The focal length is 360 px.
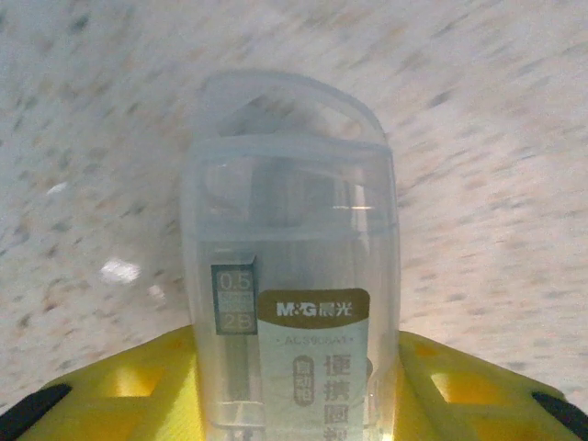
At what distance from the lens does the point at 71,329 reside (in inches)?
4.09

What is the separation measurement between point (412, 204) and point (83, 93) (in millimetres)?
92

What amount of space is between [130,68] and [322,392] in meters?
0.090

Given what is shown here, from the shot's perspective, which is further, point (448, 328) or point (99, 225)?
point (448, 328)

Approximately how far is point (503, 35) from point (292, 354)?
0.098 m

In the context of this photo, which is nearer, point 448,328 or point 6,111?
point 6,111

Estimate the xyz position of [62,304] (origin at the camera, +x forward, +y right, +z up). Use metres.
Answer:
(0.102, -0.066, -0.024)

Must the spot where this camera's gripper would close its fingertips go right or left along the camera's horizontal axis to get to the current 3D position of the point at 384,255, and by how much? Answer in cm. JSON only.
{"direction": "right", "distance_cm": 2.5}

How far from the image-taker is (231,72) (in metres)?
0.090

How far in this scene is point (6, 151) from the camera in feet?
0.293

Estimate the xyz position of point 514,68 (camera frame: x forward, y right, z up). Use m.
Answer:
(0.096, 0.060, 0.041)

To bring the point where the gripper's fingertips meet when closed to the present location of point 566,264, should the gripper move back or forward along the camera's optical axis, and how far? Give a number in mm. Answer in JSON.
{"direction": "forward", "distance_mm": 22}

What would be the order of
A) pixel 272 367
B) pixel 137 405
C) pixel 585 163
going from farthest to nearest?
pixel 585 163 → pixel 272 367 → pixel 137 405

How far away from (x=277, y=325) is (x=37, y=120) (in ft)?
0.255

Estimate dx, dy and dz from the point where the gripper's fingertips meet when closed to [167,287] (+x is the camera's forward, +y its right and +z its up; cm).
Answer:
(1.0, -3.8, 1.5)

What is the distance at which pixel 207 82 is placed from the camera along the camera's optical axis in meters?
0.090

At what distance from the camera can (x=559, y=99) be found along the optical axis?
10.0 centimetres

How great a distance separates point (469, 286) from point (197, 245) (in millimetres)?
85

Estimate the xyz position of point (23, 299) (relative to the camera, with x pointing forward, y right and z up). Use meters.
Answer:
(0.100, -0.077, -0.023)

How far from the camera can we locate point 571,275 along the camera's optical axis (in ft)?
0.382

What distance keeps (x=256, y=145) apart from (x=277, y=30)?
0.029 metres

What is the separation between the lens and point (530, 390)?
0.062 metres

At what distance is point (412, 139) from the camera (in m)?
0.099

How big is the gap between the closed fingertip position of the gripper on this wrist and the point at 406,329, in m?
0.042

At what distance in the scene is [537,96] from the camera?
3.90 inches

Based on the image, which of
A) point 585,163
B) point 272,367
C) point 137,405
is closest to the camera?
point 137,405

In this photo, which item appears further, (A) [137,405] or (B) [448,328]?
(B) [448,328]
